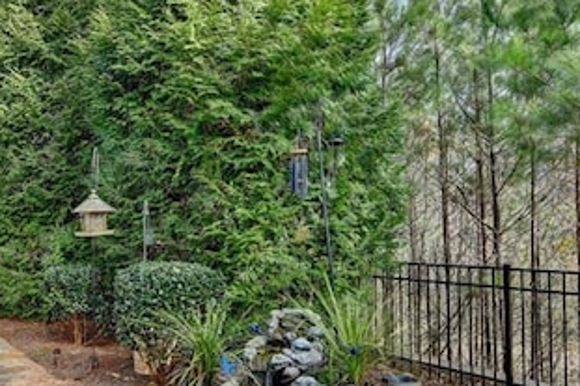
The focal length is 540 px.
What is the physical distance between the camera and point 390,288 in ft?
16.4

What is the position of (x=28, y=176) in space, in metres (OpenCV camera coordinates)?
(-3.17, -0.19, 6.33)

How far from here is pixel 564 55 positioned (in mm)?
3888

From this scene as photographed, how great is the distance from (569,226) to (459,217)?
4.47 ft

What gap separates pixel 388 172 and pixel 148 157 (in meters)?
2.33

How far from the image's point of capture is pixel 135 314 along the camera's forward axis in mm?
4305

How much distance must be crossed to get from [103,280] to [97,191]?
0.94 meters

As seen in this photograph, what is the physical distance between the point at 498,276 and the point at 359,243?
209 centimetres

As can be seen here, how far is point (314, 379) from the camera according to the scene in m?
3.40

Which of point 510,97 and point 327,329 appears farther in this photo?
point 510,97

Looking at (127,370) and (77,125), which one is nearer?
(127,370)

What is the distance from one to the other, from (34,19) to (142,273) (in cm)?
397

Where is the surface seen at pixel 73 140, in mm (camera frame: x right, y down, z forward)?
(-2610, -618, 6328)

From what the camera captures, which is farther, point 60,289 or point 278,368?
point 60,289

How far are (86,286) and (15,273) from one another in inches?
58.1

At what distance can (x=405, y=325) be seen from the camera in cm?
554

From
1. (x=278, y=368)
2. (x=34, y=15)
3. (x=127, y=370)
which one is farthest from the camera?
(x=34, y=15)

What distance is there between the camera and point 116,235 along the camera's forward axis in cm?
541

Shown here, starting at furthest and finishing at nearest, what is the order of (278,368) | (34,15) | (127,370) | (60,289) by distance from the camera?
(34,15) → (60,289) → (127,370) → (278,368)

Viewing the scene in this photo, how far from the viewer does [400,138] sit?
5.35 m

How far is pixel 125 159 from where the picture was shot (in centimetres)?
511

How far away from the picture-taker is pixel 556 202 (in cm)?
685

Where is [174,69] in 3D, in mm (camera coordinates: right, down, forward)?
(-1024, -1069, 4684)
